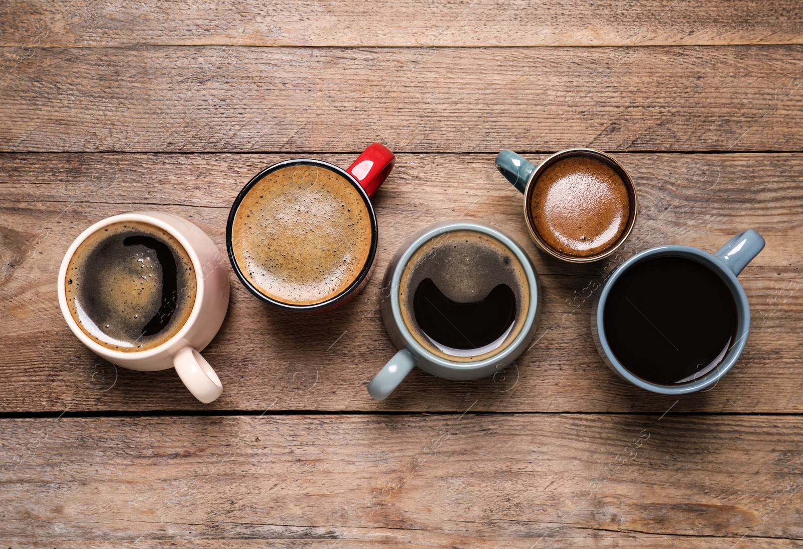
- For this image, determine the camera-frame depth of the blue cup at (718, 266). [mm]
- ~385 mm.
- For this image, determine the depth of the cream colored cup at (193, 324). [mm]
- ~385 mm.
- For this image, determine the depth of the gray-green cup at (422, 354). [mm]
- ~384 mm.
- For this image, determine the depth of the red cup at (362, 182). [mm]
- ~402 mm.
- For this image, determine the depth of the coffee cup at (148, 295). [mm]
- ~396 mm.
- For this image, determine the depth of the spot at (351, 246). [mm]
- ~402 mm.
